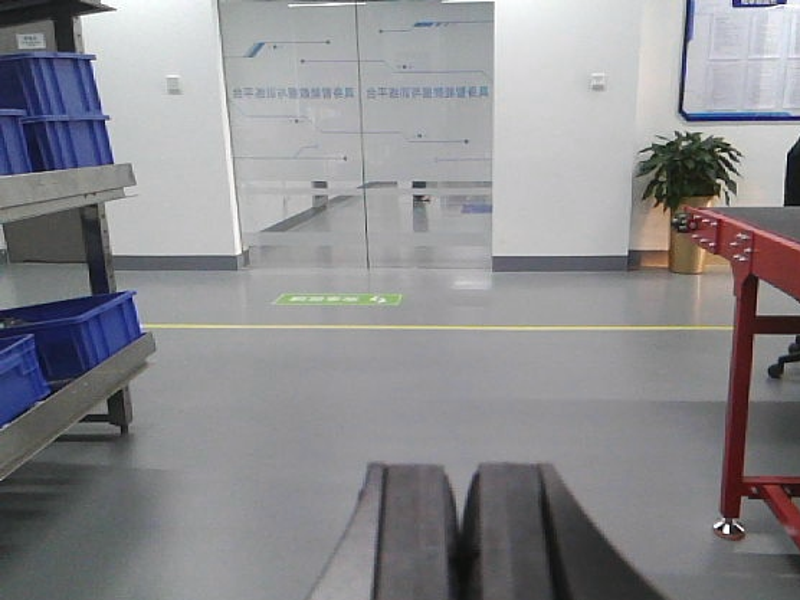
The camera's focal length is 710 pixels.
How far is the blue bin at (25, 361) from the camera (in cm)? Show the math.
True size ~ 18.0 cm
Endpoints: (25, 335), (25, 410)
Apparent size = 410 - 335 = 75 px
Depth = focal length * true size / apparent size = 710 * 18.0 / 75 = 170.4 cm
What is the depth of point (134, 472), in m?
2.109
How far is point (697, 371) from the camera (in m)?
2.884
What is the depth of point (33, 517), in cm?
187.5
